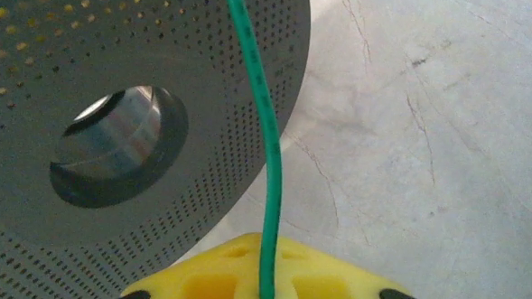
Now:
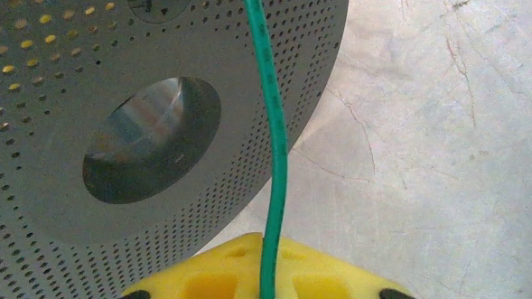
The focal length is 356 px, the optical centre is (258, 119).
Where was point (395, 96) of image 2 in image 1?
[358, 150]
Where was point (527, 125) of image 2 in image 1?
[484, 182]
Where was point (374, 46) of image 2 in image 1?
[339, 101]
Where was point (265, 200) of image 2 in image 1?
hidden
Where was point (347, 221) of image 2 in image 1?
hidden
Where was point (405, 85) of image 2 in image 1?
[368, 139]
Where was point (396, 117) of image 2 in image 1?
[360, 172]
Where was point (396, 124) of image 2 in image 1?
[360, 178]
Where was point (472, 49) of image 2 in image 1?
[431, 105]
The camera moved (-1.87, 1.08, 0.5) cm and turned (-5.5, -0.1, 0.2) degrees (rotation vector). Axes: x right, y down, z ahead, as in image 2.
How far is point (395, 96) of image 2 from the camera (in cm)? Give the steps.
In image 1: (358, 150)
Lens distortion: small
Corrected for the turn = (358, 150) rotated by (5.5, 0.1, -0.2) degrees = (358, 115)
Parallax in x = 358 − 395 = -37 px
Pixels from centre = 358 − 258 = 100 px
Depth = (focal length × move right − pixels from centre × move ahead) ÷ parallax = (356 × (-1.87) − 100 × 0.5) ÷ (-37) = (-665.72 − 50) ÷ (-37) = -715.72 ÷ (-37) = 19.3 cm
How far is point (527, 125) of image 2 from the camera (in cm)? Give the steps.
In image 1: (484, 182)
Lens distortion: small
Corrected for the turn = (484, 182) rotated by (5.5, 0.1, -0.2) degrees = (482, 147)
Parallax in x = 482 − 527 = -45 px
Pixels from centre = 482 − 258 = 224 px
Depth = (focal length × move right − pixels from centre × move ahead) ÷ parallax = (356 × (-1.87) − 224 × 0.5) ÷ (-45) = (-665.72 − 112) ÷ (-45) = -777.72 ÷ (-45) = 17.3 cm
